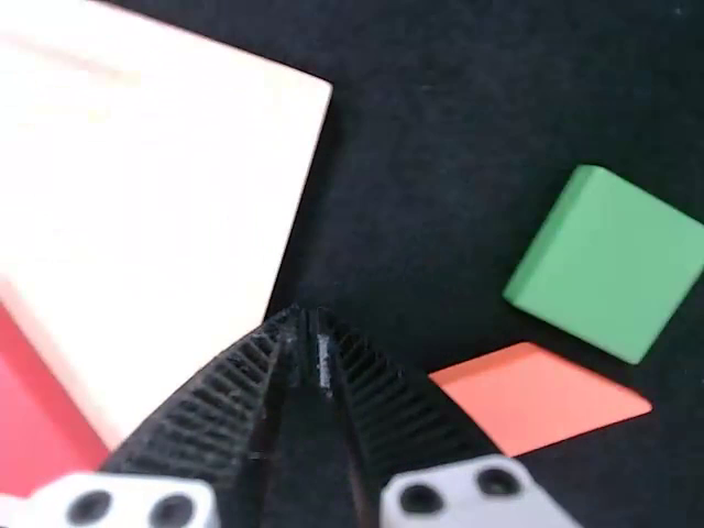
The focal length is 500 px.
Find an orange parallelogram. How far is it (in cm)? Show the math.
Pixel: (539, 394)
Edges: (524, 342), (557, 442)
Apparent size = √((557 − 524)² + (442 − 342)²) = 105 px
True size ≈ 2.6 cm
Distance = focal length × true size / apparent size = 500 × 2.6 / 105 = 12.4 cm
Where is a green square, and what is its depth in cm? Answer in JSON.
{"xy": [606, 264], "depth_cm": 11.4}
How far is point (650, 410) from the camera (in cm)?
13.4
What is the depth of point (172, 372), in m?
0.123
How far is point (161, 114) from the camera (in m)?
0.108
